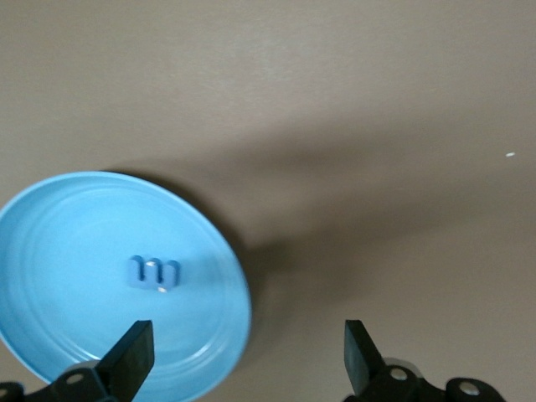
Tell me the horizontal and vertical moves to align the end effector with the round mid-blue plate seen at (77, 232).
13 cm left, then 3 cm up.
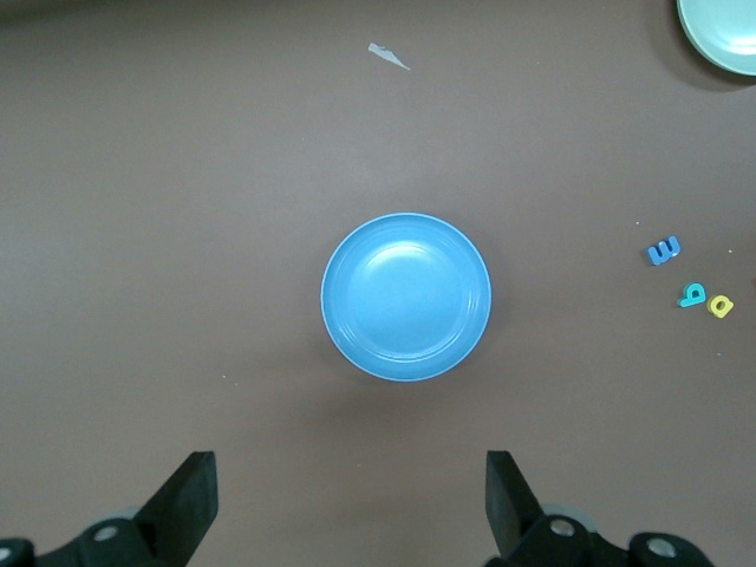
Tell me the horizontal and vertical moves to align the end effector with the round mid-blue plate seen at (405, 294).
4 cm right, then 2 cm up.
